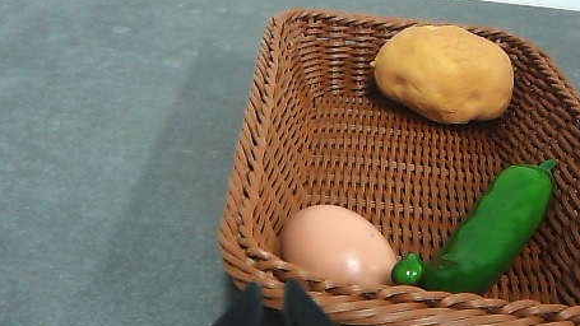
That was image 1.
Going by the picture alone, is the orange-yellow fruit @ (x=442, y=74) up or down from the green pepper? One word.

Up

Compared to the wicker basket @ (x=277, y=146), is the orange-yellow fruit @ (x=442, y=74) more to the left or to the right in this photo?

Right

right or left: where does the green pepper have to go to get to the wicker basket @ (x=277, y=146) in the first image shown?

Left

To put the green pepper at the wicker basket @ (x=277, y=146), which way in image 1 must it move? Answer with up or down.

Up

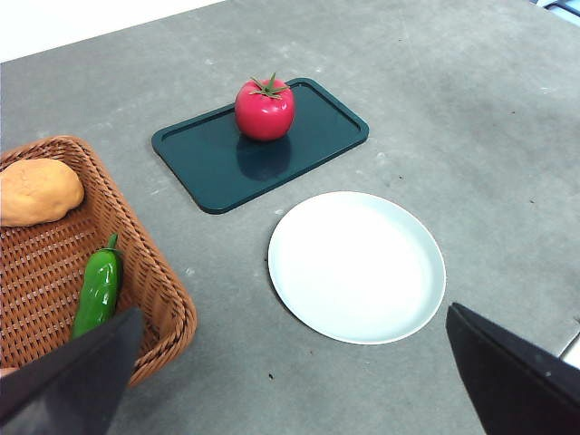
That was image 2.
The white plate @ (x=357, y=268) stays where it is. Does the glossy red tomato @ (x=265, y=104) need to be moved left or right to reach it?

Right

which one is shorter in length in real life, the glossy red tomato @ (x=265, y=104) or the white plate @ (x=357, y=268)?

The glossy red tomato

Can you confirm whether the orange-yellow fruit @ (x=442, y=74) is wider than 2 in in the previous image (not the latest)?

Yep

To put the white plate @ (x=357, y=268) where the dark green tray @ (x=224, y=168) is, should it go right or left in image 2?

Left

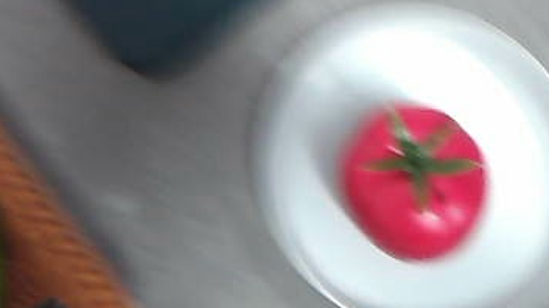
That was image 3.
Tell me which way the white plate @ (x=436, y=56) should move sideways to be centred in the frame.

Left

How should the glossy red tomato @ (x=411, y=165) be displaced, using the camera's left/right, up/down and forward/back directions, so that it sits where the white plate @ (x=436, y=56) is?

1.0 in to the right, 2.6 in up and 3.3 in forward

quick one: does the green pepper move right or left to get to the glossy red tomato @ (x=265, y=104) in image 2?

Right

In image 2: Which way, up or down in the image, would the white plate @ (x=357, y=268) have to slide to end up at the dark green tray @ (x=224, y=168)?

Up

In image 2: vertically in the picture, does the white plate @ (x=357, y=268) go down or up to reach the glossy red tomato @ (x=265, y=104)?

Up

